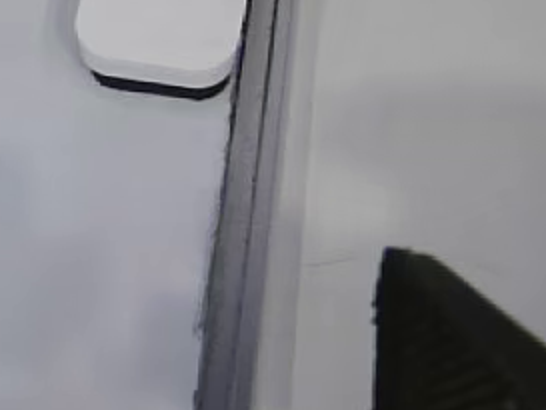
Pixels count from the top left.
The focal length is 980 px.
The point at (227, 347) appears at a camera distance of 30.8 centimeters.
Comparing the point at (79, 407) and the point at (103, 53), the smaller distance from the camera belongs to the point at (79, 407).
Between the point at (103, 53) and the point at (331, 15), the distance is 10.5 centimeters.
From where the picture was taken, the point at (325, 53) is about 39.5 centimeters away.
